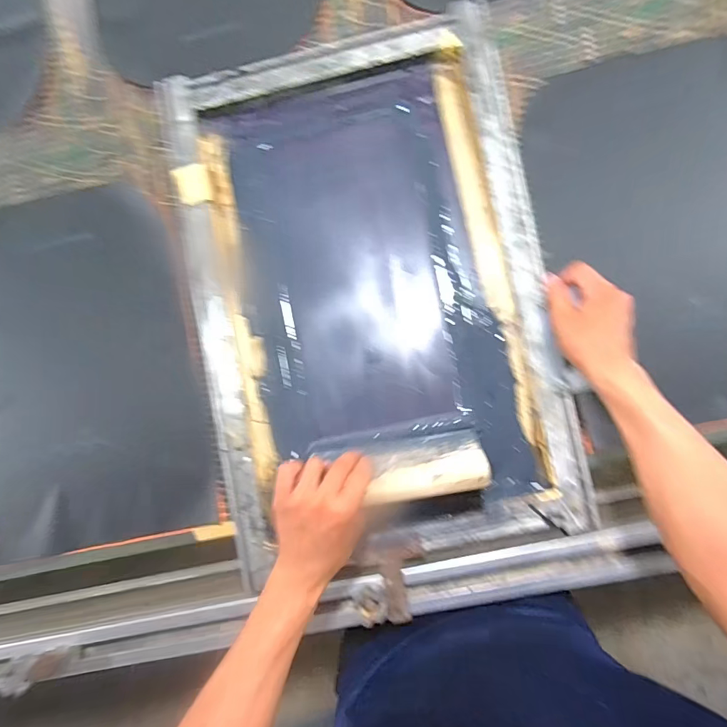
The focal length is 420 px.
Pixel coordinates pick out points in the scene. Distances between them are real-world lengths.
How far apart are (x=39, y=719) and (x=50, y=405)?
68.76 inches

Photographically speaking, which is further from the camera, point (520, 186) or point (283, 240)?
point (283, 240)

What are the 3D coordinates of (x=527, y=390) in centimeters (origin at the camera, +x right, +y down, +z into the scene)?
(20.1, 3.3, 50.4)

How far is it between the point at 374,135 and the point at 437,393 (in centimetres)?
34.2

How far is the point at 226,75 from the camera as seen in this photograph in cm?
57.0

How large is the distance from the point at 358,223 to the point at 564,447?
1.236 feet

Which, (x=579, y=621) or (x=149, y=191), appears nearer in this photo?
(x=579, y=621)

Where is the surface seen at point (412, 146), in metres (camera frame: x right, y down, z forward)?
(0.065, -0.276, 0.556)

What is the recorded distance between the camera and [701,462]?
0.323 meters

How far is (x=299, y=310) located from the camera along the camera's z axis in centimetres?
56.2

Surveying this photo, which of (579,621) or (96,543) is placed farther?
(96,543)

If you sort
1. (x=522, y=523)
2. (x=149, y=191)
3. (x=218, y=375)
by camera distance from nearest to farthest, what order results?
(x=522, y=523)
(x=218, y=375)
(x=149, y=191)

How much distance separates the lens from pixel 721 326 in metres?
0.476

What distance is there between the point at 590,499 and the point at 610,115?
47.7 centimetres

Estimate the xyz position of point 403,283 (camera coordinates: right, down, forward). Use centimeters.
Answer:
(5.2, -10.1, 54.6)

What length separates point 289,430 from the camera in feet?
1.792

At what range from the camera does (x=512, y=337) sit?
0.516 metres

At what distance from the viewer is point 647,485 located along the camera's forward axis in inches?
13.77

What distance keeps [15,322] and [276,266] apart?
0.348 m

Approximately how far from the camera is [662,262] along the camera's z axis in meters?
0.512

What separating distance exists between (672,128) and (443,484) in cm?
50.4

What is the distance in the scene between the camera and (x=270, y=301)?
563mm

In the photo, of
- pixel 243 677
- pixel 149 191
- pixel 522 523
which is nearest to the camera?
pixel 243 677
